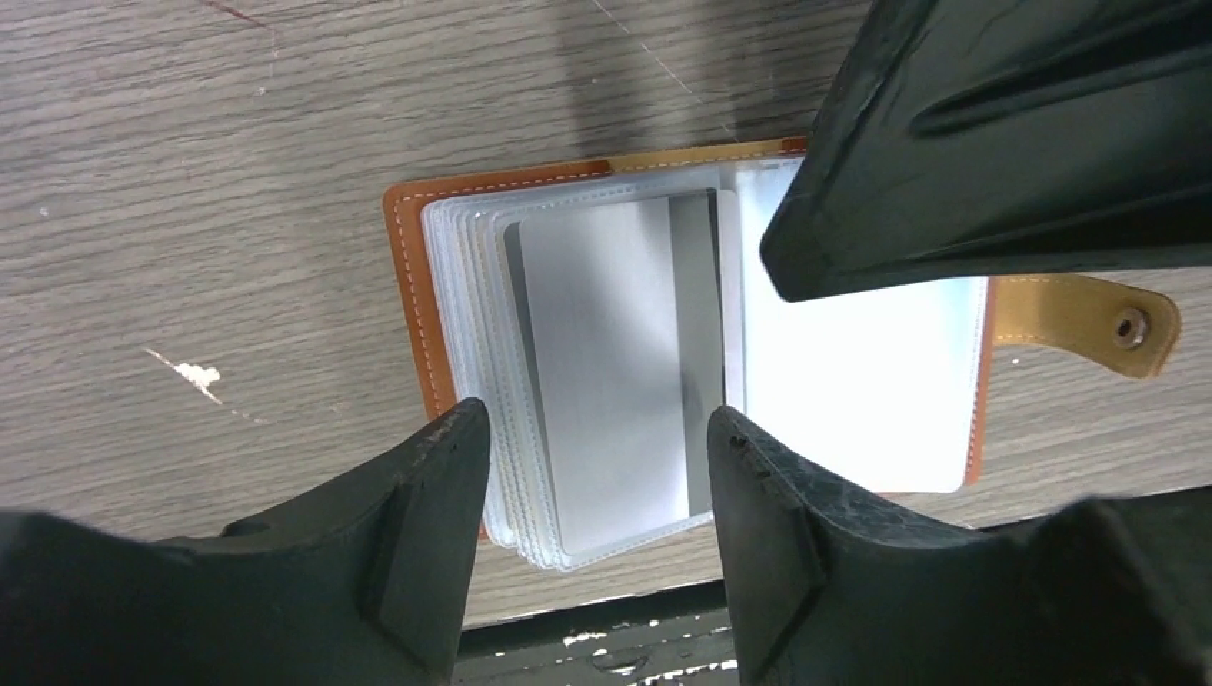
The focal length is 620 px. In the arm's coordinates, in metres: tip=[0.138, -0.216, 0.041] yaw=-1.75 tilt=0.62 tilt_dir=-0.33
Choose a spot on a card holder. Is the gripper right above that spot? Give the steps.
Card holder: at (599, 317)
Spot straight below the gripper: (595, 420)
Error right in the picture: about 0.000 m
Error up in the picture: about 0.025 m
Picture right, in the arm's axes = (cos(yaw), sin(yaw)) = (cos(-1.75), sin(-1.75)) = (-0.178, -0.984)
Picture up, in the arm's axes = (-sin(yaw), cos(yaw)) = (0.984, -0.178)
Move = error right * picture right + error up * picture up = 0.000 * (-0.178, -0.984) + 0.025 * (0.984, -0.178) = (0.025, -0.004) m
Goal = tip + move = (0.138, -0.216) + (0.025, -0.004) = (0.163, -0.220) m
Length of the move = sqrt(0.025^2 + (-0.004)^2) = 0.025 m
Lined up (within 0.02 m)? 0.025 >= 0.02, so no
